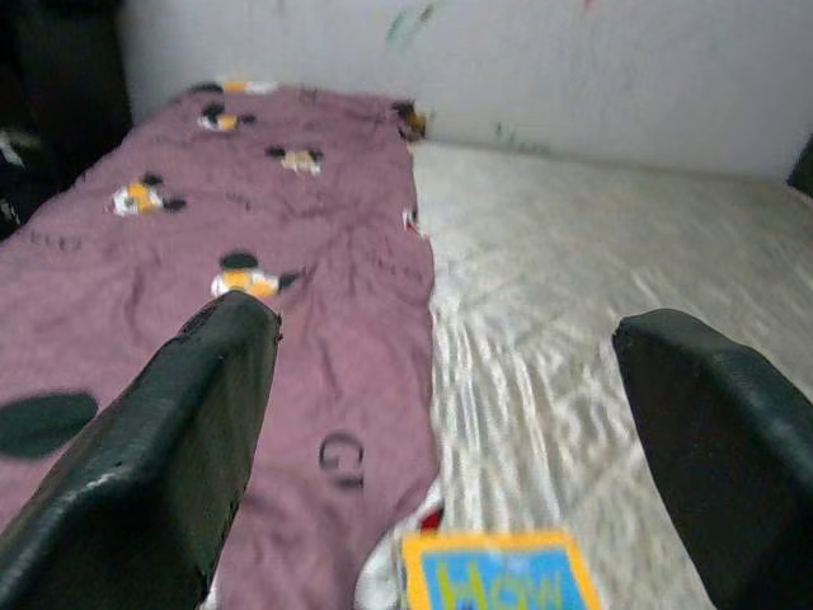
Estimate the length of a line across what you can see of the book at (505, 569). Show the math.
True size ≈ 16.5 cm
Edge pixels: (405, 569), (590, 569)
Apparent size = 590 - 405 = 185 px
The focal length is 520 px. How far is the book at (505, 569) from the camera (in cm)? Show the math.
Distance from the camera = focal length × true size / apparent size = 520 × 16.5 / 185 = 46.4 cm
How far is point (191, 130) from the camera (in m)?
1.138
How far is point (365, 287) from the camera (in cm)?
74.9
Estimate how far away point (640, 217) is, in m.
1.167
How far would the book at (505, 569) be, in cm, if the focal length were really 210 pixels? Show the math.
Distance from the camera = focal length × true size / apparent size = 210 × 16.5 / 185 = 18.7 cm
